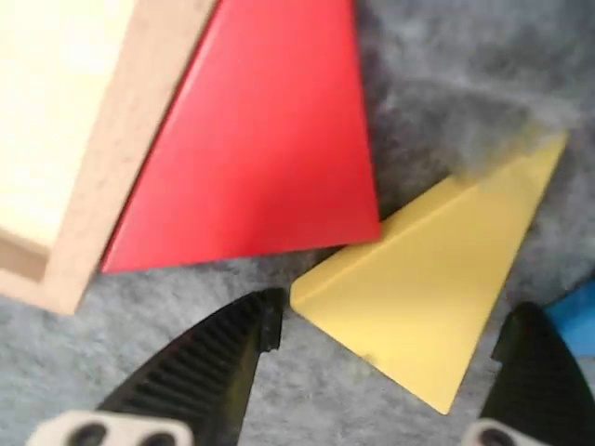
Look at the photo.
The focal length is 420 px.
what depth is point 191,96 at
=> 0.078m
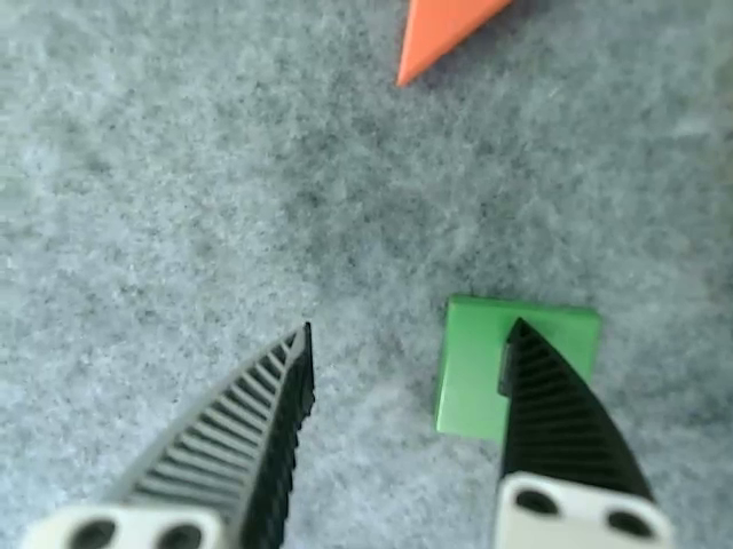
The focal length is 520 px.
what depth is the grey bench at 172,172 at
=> 0.124m
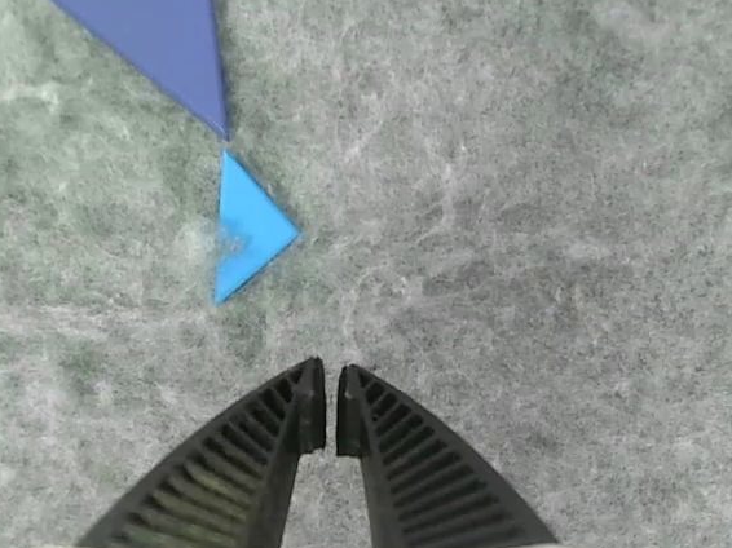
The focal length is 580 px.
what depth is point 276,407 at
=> 0.122m
